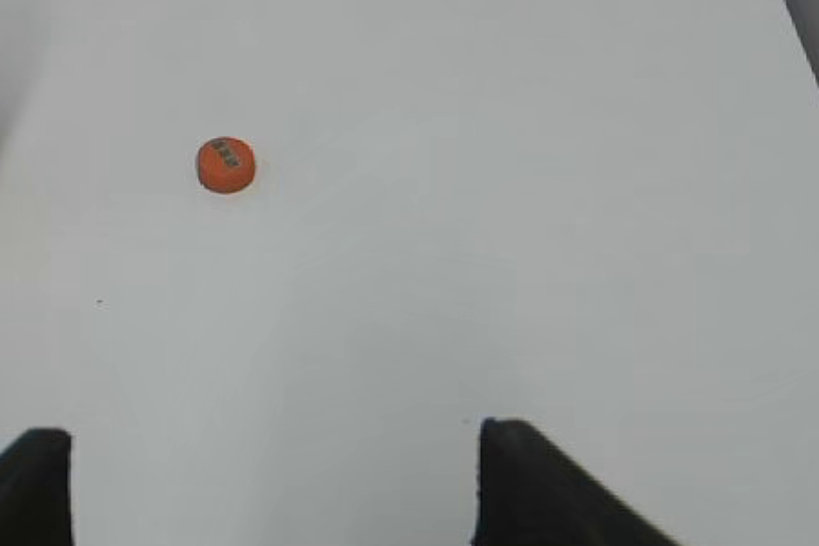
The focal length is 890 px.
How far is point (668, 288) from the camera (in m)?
0.432
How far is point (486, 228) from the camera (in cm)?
44.9
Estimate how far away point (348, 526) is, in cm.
35.4
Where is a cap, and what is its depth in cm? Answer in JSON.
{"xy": [224, 162], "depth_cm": 44.4}
